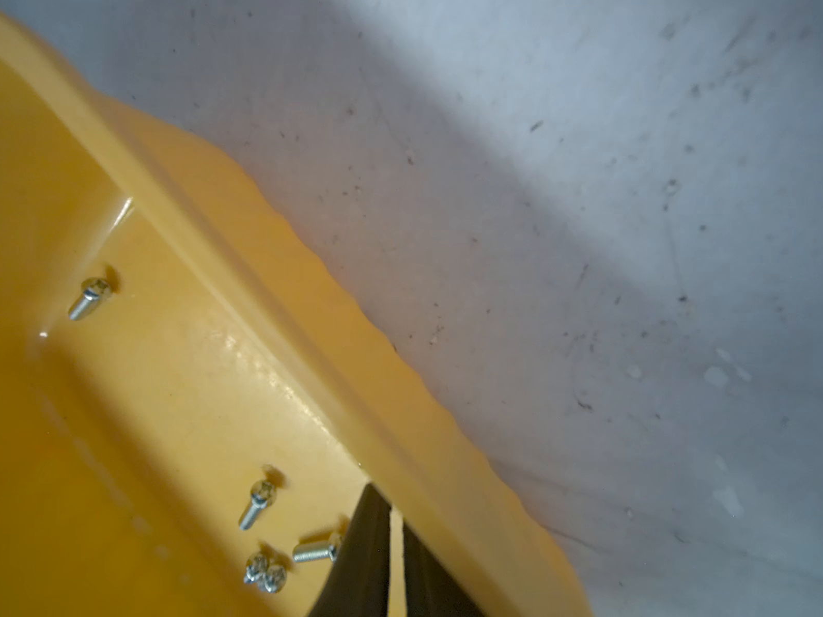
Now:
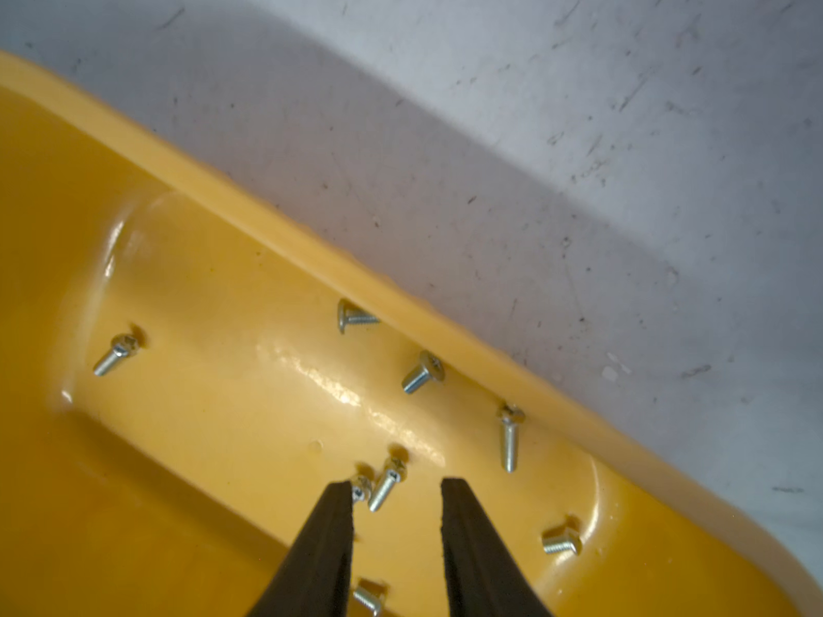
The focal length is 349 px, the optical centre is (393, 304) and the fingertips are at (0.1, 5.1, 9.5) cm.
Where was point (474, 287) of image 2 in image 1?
[530, 245]
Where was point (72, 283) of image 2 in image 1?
[71, 233]
